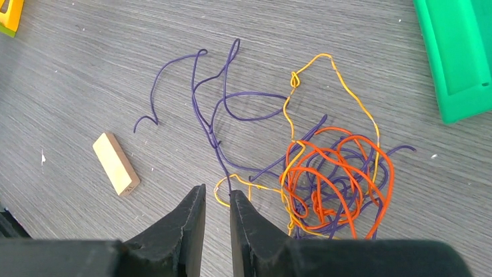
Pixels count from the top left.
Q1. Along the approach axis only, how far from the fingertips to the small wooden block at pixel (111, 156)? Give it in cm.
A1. 12.7

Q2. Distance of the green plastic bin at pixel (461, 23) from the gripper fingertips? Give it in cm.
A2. 17.3

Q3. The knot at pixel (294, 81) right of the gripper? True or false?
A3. true

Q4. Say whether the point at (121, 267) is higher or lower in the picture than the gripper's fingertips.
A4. lower

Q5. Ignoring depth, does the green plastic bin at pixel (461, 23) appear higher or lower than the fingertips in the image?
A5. higher

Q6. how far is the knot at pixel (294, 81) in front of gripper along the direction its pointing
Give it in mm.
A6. 132

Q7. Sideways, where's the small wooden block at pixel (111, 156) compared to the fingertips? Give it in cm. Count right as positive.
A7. -12.1

